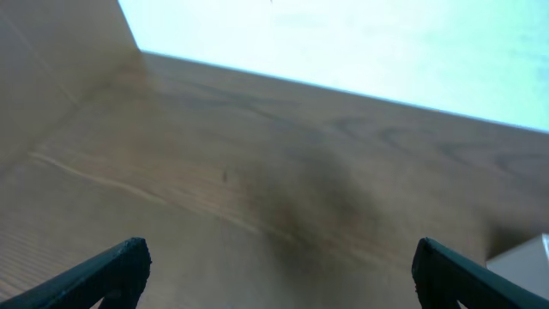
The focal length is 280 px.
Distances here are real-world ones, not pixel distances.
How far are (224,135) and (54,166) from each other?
11.72 inches

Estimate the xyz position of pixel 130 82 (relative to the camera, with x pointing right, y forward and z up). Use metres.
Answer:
(-0.324, 0.617, 0.161)

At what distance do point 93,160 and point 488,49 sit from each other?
0.696 metres

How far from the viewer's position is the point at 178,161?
0.487 m

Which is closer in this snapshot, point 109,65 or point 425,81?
point 425,81

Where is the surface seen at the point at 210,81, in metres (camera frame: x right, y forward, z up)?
(-0.146, 0.619, 0.162)

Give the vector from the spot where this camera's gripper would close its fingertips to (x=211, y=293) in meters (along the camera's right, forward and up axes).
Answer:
(-0.084, 0.265, -0.146)

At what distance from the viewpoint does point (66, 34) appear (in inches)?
20.12

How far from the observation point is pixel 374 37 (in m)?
0.495

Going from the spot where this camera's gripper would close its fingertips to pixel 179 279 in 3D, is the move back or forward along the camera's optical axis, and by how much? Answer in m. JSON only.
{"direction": "forward", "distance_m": 0.275}

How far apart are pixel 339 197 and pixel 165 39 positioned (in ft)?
1.744

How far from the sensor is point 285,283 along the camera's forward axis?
0.368 m

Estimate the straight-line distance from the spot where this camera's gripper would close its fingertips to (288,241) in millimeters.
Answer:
320

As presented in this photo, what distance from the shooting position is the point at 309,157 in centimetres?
49.3

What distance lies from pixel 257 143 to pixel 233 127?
0.062m

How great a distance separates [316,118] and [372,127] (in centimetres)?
10.9

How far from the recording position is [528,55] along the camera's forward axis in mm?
443

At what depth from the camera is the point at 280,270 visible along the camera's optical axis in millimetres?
378

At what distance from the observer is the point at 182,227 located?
0.415 meters

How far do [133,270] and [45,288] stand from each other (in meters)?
0.028

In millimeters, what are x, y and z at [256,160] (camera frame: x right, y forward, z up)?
(-36, 489, -9)

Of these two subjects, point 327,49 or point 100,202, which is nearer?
point 100,202

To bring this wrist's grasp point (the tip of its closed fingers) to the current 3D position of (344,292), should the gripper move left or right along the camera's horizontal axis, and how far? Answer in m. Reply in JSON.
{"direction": "right", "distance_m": 0.090}

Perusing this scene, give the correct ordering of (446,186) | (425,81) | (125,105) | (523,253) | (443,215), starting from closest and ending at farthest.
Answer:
(523,253)
(443,215)
(446,186)
(425,81)
(125,105)

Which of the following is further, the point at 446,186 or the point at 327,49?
the point at 327,49

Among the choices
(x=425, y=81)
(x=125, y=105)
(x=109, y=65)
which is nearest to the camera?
(x=425, y=81)

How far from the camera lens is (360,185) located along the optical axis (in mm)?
458
